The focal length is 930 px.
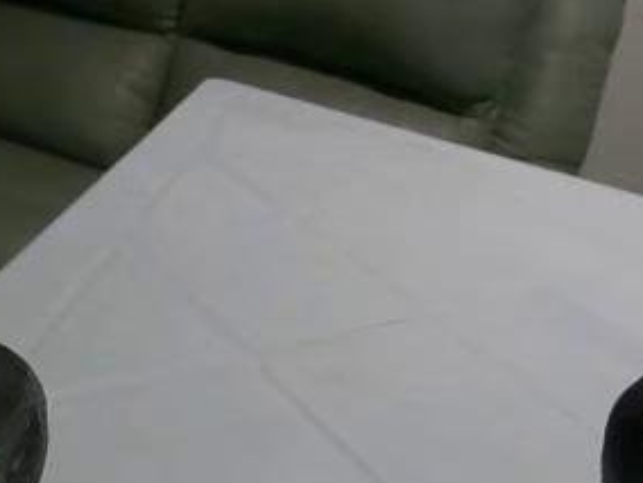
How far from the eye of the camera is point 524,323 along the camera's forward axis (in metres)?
0.444

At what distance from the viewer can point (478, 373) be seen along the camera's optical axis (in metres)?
0.377

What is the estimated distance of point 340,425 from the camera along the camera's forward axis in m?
0.306

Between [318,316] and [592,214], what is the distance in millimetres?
367

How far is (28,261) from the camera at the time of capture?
0.356m

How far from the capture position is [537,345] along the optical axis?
42.4 centimetres

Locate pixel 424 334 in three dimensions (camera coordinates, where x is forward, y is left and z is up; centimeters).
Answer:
(39.9, -4.5, -4.1)

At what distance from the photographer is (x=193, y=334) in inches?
13.31

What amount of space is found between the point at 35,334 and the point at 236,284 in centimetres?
10.7

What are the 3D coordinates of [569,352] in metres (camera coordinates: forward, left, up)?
(0.426, -0.114, -0.052)

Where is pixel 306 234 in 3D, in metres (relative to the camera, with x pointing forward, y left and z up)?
(0.478, 0.008, 0.003)

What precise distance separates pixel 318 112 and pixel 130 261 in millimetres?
386

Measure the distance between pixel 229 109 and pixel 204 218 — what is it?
240mm

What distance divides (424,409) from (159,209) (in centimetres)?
18.5

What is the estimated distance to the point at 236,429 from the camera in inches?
11.27

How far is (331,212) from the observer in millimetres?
528

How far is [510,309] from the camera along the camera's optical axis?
459 mm
